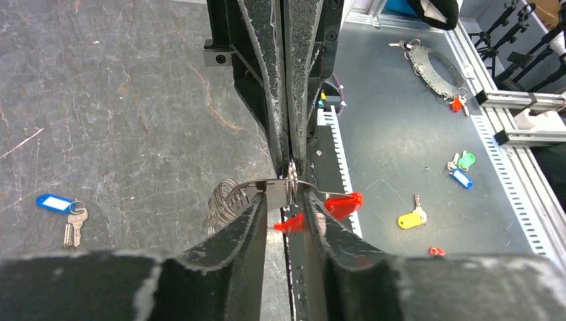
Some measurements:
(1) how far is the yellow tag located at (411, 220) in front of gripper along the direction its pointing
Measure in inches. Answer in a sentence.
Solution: The yellow tag located at (411, 220) lies ahead of the gripper tips, along the gripper axis, by 6.2 inches.
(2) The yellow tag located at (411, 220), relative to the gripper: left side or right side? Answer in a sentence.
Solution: Horizontally, the yellow tag located at (411, 220) is offset from the gripper to the right.
